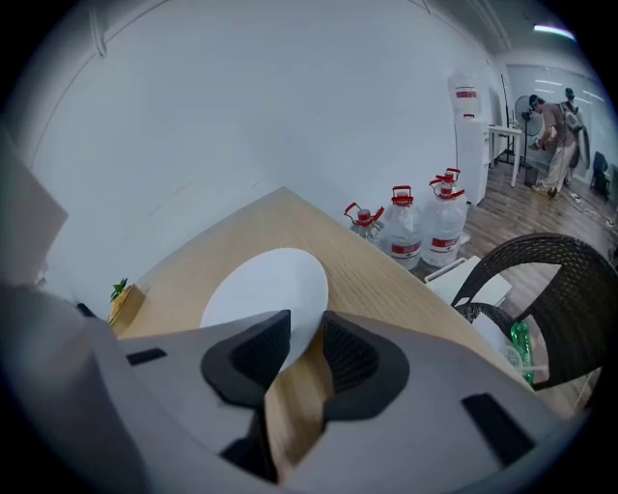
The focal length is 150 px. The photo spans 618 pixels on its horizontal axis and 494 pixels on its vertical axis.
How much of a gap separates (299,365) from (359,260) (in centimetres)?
11.7

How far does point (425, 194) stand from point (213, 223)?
1.18m

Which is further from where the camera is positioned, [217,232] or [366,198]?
[366,198]

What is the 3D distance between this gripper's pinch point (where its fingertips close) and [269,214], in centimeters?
31.4

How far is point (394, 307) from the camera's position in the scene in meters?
0.10

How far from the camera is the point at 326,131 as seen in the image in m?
0.59

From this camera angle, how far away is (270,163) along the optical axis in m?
0.59

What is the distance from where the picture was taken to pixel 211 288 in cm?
20.5

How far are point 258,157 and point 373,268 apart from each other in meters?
0.64

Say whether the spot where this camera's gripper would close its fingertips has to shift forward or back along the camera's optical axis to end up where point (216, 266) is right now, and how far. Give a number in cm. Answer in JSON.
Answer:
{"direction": "forward", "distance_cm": 15.2}

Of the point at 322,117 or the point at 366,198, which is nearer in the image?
the point at 322,117

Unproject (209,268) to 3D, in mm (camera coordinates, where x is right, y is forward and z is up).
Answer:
(-206, 265, -57)

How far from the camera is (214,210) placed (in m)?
0.60

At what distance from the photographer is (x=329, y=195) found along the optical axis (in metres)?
0.72

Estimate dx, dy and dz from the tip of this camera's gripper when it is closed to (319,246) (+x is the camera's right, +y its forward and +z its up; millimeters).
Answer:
(21, 86, 46)

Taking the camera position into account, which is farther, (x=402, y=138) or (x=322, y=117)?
(x=402, y=138)

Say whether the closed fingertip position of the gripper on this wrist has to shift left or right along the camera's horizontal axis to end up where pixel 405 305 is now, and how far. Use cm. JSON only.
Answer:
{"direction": "right", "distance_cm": 8.1}

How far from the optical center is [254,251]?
0.816 feet

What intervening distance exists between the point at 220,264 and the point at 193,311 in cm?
10.3

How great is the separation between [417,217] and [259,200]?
2.573 ft

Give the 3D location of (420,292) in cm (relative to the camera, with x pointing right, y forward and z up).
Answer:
(8.9, 9.6, -4.1)

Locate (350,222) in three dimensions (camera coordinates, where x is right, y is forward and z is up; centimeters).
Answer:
(21.6, 73.5, 9.9)

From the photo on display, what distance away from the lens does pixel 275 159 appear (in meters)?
0.58

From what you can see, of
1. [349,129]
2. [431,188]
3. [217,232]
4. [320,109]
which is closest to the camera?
[217,232]

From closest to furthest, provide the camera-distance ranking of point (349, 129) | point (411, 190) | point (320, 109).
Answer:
1. point (320, 109)
2. point (349, 129)
3. point (411, 190)

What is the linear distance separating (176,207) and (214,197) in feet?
0.66

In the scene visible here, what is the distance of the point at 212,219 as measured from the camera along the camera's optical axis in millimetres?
609
